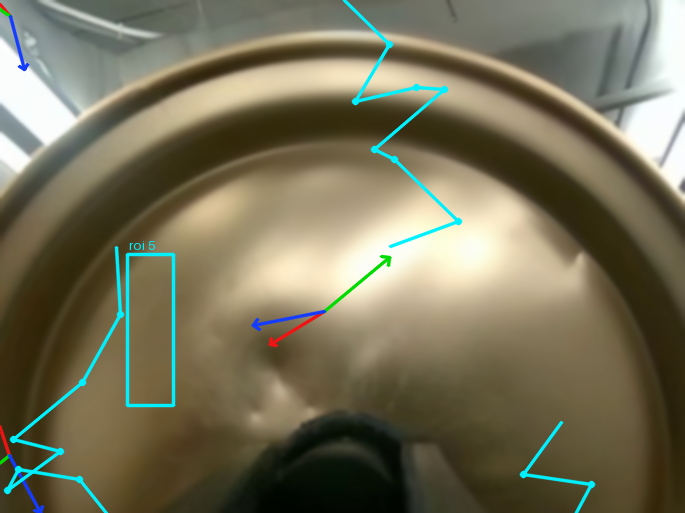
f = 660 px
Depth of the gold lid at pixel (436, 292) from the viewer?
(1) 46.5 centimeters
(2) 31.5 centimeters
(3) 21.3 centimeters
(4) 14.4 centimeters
(4)
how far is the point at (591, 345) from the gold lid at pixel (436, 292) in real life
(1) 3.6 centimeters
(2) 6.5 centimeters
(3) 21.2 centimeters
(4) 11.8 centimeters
(1)
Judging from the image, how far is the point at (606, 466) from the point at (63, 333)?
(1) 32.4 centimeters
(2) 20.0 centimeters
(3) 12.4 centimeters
(3)
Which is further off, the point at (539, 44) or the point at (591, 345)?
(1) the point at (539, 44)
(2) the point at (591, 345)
(1)
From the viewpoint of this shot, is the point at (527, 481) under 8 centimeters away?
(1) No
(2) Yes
(1)
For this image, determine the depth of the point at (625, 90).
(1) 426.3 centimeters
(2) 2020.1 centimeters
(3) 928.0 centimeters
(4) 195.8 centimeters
(4)
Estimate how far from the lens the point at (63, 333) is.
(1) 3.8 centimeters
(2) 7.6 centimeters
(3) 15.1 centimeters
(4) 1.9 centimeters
(3)
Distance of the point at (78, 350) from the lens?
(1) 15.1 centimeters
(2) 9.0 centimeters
(1)
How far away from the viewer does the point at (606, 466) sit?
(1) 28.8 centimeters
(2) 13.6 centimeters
(2)
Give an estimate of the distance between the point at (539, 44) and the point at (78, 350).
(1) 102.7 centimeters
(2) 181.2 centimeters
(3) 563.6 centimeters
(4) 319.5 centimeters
(2)
